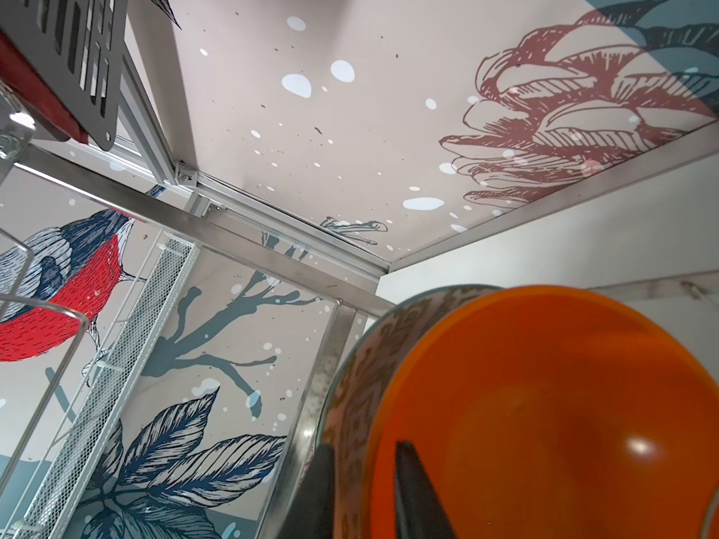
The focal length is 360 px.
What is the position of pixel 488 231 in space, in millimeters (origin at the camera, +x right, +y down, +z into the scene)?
(150, -42, 416)

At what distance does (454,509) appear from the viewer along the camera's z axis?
121 mm

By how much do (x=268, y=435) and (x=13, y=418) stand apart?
14.80 inches

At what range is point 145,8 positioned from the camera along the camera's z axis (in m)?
0.330

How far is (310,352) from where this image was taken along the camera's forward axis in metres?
0.690

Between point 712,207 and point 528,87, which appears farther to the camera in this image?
point 528,87

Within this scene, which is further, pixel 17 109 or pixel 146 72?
pixel 146 72

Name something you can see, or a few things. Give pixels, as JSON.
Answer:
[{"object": "orange bowl", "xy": [575, 438]}]

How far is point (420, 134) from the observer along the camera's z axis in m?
0.349

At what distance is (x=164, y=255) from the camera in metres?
0.601

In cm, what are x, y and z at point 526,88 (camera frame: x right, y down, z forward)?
(12.3, -12.5, 25.8)

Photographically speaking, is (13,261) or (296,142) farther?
(13,261)

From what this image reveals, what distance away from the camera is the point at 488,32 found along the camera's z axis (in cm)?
23.3

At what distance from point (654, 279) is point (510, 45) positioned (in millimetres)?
163

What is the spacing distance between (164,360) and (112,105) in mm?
484

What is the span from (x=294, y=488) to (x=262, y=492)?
531 mm

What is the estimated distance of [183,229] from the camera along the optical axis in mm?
193

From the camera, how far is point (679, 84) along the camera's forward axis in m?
0.211
